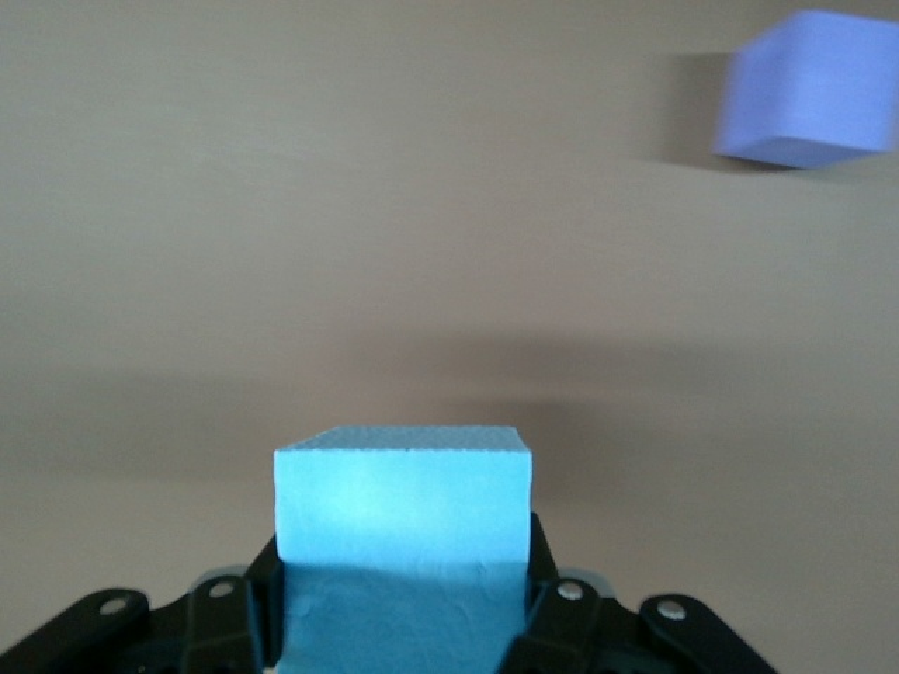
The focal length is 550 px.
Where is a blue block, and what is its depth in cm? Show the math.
Pixel: (403, 520)
Endpoints: (278, 550), (528, 550)
Apparent size = 528 - 278 = 250 px
True size: about 5.9 cm
Depth = focal length * true size / apparent size = 550 * 5.9 / 250 = 13.0 cm
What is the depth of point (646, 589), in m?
0.38
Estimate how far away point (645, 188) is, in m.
0.34
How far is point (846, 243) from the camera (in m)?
0.35
